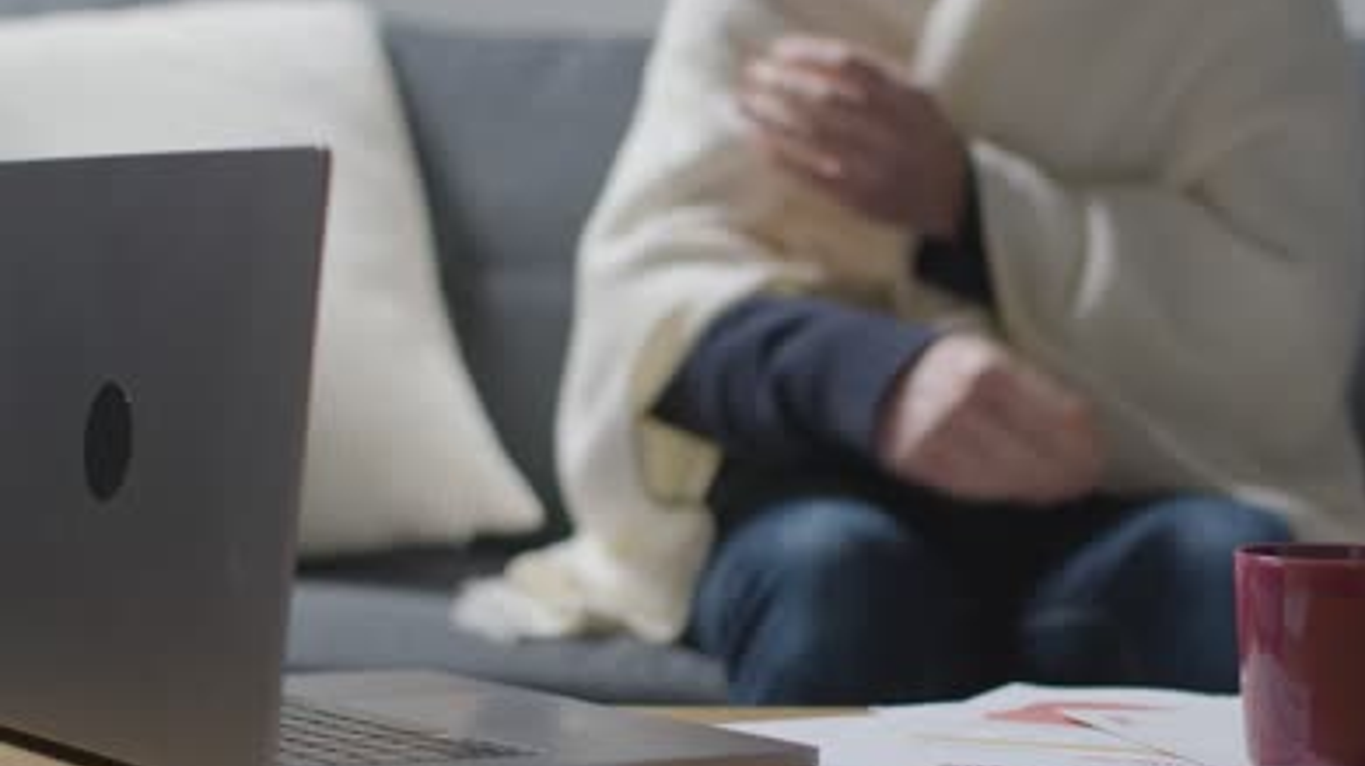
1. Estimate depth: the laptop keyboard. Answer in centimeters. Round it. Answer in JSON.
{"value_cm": 174}
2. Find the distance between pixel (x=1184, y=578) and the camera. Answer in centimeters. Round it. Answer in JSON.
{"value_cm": 247}
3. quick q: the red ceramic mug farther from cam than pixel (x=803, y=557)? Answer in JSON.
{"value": false}
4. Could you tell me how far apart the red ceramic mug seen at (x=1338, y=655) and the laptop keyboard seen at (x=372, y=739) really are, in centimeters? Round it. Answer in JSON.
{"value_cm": 40}
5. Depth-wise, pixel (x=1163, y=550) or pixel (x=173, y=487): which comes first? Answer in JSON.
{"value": "pixel (x=173, y=487)"}
